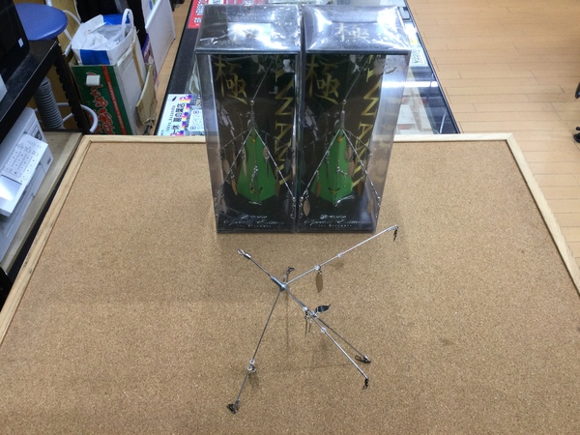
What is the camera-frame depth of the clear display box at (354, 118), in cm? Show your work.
Edges: (356, 5), (351, 231)
Real size across the view ≈ 24.1 cm
Size in pixels = √((356 - 351)² + (231 - 5)²) = 226 px
Focal length ≈ 520 px
Depth = focal length × real size / size in pixels = 520 × 24.1 / 226 = 55.5 cm
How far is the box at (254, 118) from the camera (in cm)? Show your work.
Edges: (247, 5), (247, 232)
Real size across the view ≈ 24.1 cm
Size in pixels = 232 - 5 = 227 px
Depth = focal length × real size / size in pixels = 520 × 24.1 / 227 = 55.2 cm
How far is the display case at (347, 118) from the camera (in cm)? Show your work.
Edges: (356, 5), (349, 232)
Real size across the view ≈ 24.2 cm
Size in pixels = √((356 - 349)² + (232 - 5)²) = 227 px
Depth = focal length × real size / size in pixels = 520 × 24.2 / 227 = 55.4 cm
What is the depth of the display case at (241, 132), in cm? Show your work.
Edges: (247, 5), (247, 232)
Real size across the view ≈ 24.1 cm
Size in pixels = 232 - 5 = 227 px
Depth = focal length × real size / size in pixels = 520 × 24.1 / 227 = 55.2 cm
